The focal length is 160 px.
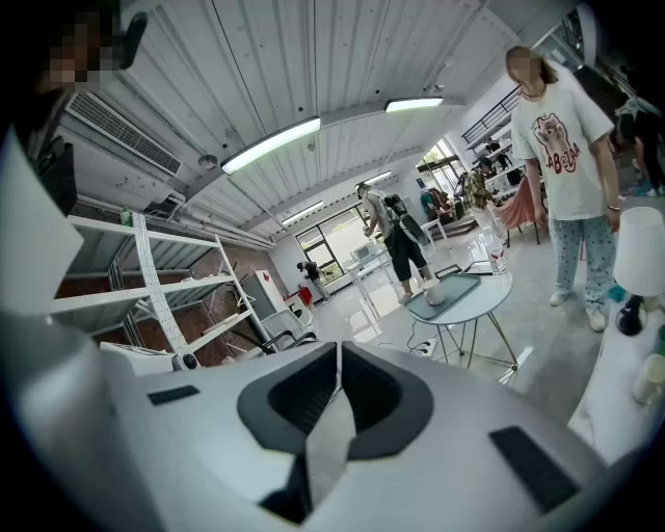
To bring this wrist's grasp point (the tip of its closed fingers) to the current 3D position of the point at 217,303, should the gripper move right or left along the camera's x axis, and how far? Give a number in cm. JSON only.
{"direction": "left", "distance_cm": 171.7}

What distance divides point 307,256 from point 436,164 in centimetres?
517.2

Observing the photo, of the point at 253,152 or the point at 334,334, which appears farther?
the point at 334,334

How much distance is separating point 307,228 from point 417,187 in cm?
371.9

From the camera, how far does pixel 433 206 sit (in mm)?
4386

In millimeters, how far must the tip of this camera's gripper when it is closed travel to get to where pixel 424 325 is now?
1761

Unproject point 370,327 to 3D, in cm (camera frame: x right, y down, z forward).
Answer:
(46.7, 88.5, 211.1)

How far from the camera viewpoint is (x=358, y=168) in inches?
141.70

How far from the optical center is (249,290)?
2.283m

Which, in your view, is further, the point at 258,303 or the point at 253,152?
the point at 258,303

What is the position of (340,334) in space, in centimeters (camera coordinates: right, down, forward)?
(4.5, 109.1, 237.0)

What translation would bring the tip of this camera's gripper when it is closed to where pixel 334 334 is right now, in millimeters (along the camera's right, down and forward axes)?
(-49, 1086, 2369)

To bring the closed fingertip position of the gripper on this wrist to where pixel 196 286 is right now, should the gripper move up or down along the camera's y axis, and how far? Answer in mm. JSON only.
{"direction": "down", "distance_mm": 131}

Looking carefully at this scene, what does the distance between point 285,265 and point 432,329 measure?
408.5cm

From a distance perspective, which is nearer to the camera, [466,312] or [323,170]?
[466,312]

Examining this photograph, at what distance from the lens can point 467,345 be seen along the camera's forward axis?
0.912 metres

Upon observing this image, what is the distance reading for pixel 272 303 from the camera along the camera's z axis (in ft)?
7.673

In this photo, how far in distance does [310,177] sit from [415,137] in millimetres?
2834

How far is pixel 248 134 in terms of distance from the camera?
141.8 centimetres

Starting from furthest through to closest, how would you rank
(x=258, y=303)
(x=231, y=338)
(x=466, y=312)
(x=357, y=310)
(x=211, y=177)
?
(x=357, y=310), (x=258, y=303), (x=231, y=338), (x=211, y=177), (x=466, y=312)

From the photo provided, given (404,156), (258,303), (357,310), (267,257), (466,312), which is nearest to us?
(466,312)

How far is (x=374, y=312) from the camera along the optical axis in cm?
250.3

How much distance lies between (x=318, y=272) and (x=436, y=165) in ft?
16.970

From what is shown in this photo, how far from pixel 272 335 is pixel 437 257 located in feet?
11.355

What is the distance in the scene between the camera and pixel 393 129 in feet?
8.155

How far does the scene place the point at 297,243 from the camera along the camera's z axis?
4.482 metres

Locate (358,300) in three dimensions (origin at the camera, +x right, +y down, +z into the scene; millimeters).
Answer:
(475, 782, 3387)
